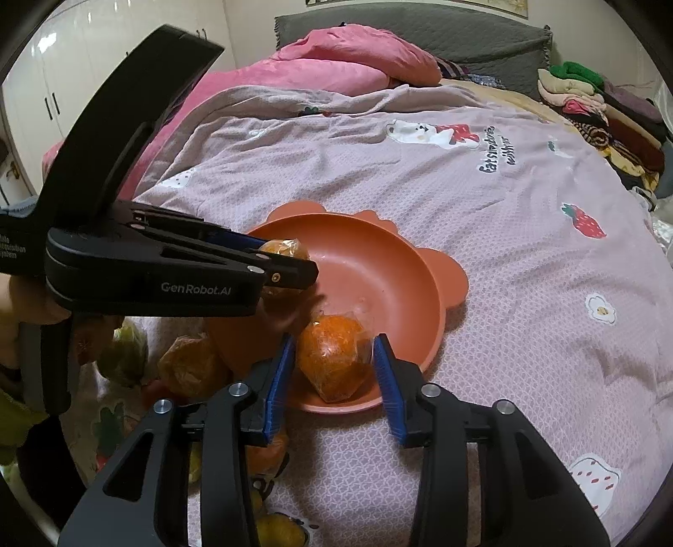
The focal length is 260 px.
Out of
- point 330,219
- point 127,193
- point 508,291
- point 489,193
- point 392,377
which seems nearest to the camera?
point 392,377

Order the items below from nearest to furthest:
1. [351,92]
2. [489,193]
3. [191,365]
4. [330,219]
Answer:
[191,365] → [330,219] → [489,193] → [351,92]

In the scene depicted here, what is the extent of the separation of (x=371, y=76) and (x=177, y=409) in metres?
0.82

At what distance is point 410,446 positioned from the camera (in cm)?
6.0

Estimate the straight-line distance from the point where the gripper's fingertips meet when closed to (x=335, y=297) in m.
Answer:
0.04

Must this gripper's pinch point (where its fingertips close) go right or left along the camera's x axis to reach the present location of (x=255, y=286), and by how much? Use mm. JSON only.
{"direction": "left", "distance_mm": 30}

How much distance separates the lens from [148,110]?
54mm

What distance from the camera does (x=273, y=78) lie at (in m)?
0.39

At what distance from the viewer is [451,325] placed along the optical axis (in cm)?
14.2

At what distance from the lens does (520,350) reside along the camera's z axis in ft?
0.39

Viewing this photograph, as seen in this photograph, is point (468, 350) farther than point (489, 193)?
No

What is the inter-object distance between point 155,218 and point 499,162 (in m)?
0.38

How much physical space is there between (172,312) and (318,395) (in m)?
0.08

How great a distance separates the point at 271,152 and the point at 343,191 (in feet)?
0.53

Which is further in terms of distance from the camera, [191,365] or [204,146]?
[204,146]

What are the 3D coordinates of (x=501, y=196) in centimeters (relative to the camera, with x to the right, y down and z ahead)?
(17.4, -8.4, 21.7)

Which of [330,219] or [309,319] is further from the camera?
[330,219]

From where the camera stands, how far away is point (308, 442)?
11.3cm

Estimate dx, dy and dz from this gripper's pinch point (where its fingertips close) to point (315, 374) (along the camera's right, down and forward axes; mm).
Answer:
(-9, 4, -27)

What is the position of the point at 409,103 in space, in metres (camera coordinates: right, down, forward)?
(0.157, -0.359, 0.428)

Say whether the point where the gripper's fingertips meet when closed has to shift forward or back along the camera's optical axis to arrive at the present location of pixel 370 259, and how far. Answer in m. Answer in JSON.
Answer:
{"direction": "forward", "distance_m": 0.049}

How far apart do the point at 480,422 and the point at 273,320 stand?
0.13 metres

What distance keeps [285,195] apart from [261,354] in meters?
0.16

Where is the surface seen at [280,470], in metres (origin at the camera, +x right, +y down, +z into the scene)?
(-0.027, 0.100, 0.104)

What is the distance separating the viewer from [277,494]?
3.73 inches

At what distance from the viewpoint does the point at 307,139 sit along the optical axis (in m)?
0.35

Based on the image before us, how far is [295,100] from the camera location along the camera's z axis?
0.36 m
